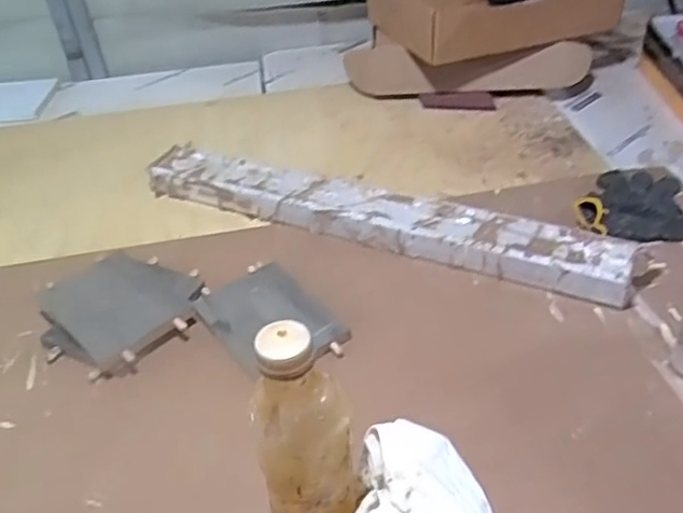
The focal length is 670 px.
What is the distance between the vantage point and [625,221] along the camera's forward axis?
0.850 meters

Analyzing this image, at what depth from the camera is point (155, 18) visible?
4.545 ft

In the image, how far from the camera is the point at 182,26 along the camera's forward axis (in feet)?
4.606

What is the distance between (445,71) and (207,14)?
1.797 feet

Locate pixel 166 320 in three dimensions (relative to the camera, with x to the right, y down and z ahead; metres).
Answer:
(-0.196, 0.072, 0.746)

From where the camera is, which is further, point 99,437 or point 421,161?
point 421,161

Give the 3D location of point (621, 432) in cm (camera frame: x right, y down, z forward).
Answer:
(26.5, 16.7, 63.1)

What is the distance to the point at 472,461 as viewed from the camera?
0.626 m

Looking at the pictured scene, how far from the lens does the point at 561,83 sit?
3.972 ft

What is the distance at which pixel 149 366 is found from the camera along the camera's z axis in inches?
28.55

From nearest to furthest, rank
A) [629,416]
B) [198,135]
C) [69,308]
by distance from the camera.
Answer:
[629,416], [69,308], [198,135]

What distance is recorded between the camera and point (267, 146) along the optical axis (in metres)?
1.138

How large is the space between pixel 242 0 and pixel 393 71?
0.414 metres

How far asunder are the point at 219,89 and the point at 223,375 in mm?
788

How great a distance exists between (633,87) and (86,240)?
1.004m

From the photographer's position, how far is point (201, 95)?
1309 mm

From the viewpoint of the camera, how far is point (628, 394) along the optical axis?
0.665m

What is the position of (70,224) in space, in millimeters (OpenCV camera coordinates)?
(-389, -46, 958)

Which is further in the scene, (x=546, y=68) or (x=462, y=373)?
(x=546, y=68)

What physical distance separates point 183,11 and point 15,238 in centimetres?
67.7

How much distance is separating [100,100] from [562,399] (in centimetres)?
104.3

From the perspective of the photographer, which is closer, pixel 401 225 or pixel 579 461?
pixel 579 461

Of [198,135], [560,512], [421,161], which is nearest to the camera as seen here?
[560,512]
